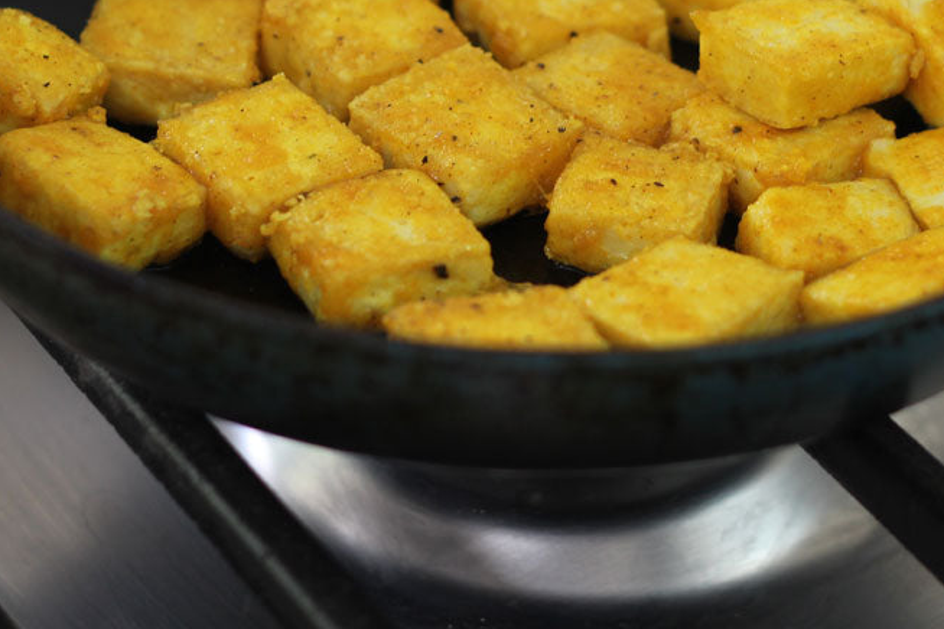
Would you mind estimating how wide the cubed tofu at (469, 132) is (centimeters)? 2.6 cm
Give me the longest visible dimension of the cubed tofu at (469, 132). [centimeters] 4.0 cm
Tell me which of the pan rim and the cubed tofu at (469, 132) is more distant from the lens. the cubed tofu
